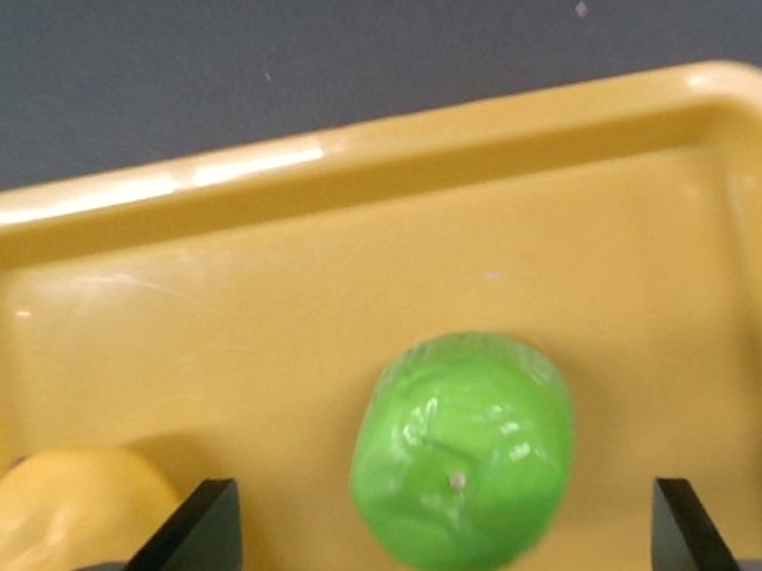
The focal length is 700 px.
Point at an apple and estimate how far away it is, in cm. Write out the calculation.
Pixel: (463, 452)
Opposite edges: (363, 420), (564, 487)
Apparent span = sqrt((564 - 363)^2 + (487 - 420)^2) = 212 px
True span ≈ 6.0 cm
Depth = focal length * true span / apparent span = 700 * 6.0 / 212 = 19.8 cm
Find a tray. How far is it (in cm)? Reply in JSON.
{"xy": [438, 236], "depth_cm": 25.9}
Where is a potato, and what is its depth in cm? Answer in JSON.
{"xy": [73, 515], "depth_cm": 20.7}
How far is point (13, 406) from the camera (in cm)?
25.9
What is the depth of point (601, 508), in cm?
25.6
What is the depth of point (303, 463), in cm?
25.9
